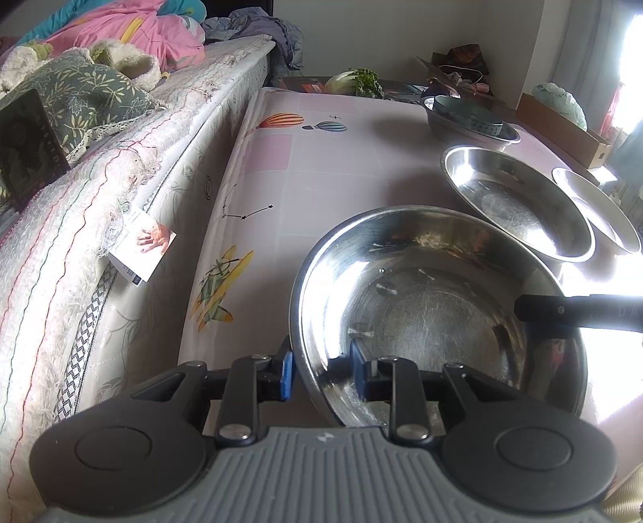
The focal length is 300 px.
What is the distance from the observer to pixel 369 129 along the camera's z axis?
39.4cm

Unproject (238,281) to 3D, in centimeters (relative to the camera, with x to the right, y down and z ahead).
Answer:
(-6.1, 0.4, 20.5)

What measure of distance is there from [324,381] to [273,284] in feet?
0.31

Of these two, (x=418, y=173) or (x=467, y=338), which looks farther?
(x=418, y=173)

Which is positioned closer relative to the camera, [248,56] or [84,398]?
[84,398]

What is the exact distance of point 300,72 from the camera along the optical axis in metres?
1.50

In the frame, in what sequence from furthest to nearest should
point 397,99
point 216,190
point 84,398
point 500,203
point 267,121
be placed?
1. point 397,99
2. point 216,190
3. point 267,121
4. point 500,203
5. point 84,398

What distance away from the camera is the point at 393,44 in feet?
4.65

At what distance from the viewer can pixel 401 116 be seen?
445mm

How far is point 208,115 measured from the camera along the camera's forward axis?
42.2cm

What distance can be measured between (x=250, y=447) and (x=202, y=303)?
0.17 meters

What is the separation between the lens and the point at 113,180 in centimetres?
18.0

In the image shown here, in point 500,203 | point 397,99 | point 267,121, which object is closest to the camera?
point 500,203

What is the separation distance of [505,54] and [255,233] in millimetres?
1854

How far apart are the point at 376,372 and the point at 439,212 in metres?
0.14

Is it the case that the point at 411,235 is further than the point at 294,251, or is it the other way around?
the point at 294,251

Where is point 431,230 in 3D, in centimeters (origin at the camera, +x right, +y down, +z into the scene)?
(7.6, -3.2, 20.5)

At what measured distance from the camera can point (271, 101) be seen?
46.9cm

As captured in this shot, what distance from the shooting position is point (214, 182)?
20.54 inches

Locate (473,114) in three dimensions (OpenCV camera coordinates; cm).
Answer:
(23.9, -25.8, 39.0)

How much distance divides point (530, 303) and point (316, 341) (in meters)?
0.14

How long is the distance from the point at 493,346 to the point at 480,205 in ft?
0.57

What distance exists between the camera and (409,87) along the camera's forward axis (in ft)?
2.63
